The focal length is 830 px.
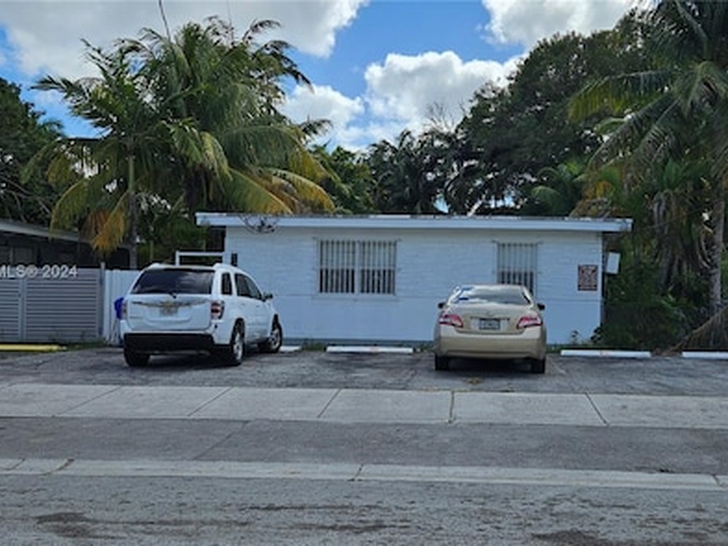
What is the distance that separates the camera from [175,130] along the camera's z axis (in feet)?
62.7

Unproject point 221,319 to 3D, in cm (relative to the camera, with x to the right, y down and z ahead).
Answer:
(-219, 72, 1305)

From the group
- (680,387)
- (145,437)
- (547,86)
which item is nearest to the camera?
(145,437)

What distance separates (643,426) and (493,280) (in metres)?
9.22

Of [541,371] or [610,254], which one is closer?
[541,371]

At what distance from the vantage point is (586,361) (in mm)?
14920

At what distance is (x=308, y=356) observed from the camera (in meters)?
15.7

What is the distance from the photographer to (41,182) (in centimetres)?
2767

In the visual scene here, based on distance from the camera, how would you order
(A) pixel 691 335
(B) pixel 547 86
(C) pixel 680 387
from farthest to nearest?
(B) pixel 547 86, (A) pixel 691 335, (C) pixel 680 387

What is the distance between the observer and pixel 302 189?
23.2 metres

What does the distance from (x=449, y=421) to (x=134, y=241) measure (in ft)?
43.8

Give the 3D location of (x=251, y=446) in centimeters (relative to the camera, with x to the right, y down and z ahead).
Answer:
(-111, 173, 833)

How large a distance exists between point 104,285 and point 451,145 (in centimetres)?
2802

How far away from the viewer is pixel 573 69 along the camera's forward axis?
124 feet

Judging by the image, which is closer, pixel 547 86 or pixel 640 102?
pixel 640 102

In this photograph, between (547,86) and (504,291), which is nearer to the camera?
(504,291)

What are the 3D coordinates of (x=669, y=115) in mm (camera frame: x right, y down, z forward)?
(6791, -3504, 17929)

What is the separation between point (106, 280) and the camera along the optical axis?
61.2 feet

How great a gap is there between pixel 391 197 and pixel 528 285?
2681 centimetres

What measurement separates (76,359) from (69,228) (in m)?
8.51

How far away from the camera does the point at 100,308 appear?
60.8 ft

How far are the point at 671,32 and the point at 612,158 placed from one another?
10.3 ft

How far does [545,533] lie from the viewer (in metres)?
5.38
